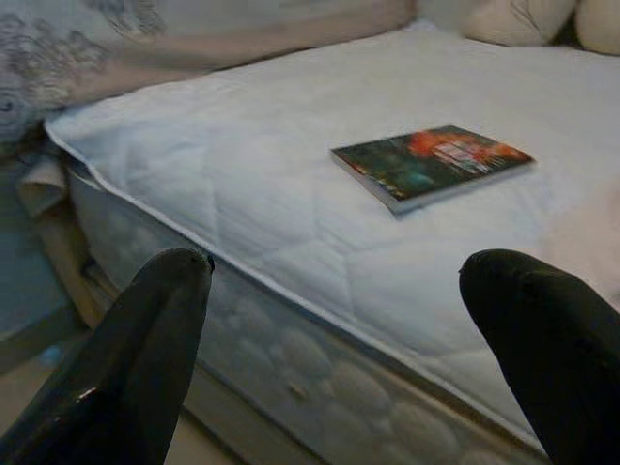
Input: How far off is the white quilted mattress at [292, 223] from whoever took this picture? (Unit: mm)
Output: 410
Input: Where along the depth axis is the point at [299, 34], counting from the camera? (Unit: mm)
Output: 927
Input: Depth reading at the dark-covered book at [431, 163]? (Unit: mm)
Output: 447
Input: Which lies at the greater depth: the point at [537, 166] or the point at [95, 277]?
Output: point at [95, 277]
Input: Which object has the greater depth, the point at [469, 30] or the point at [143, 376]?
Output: point at [469, 30]
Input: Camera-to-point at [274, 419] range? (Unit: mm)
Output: 510
